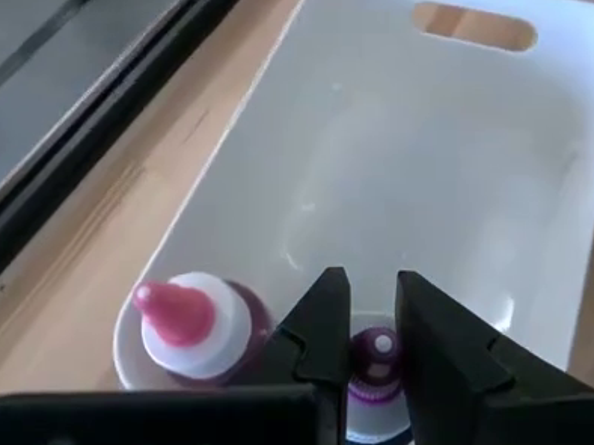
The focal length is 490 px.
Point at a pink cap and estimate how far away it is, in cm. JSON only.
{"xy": [193, 332], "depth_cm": 12.2}
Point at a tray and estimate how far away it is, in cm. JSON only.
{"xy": [459, 163], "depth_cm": 25.0}
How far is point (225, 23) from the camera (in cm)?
31.8
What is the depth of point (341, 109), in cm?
25.8
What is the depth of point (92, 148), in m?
0.27
